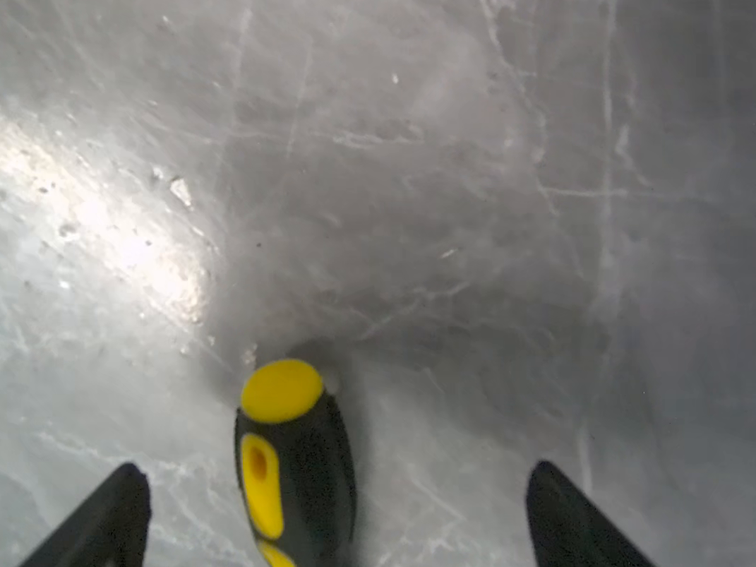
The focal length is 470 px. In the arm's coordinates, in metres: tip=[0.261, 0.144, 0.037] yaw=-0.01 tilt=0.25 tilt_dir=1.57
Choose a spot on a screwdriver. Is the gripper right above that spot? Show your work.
Screwdriver: pixel (294, 452)
Where the gripper would land: (324, 470)
Offset right in the image ≈ -0.006 m
Offset up in the image ≈ 0.005 m
Image right, in the arm's axes = (cos(yaw), sin(yaw)) = (cos(-0.01), sin(-0.01)) = (1.000, -0.010)
Image up, in the arm's axes = (-sin(yaw), cos(yaw)) = (0.010, 1.000)
Move = offset right × image right + offset up × image up = -0.006 × (1.000, -0.010) + 0.005 × (0.010, 1.000) = (-0.006, 0.005) m
New position = tip + move = (0.261, 0.144) + (-0.006, 0.005) = (0.255, 0.149) m
Distance to move = √((-0.006)² + 0.005²) = 0.008 m
Lined up (within 0.02 m)? 0.008 < 0.02, so yes
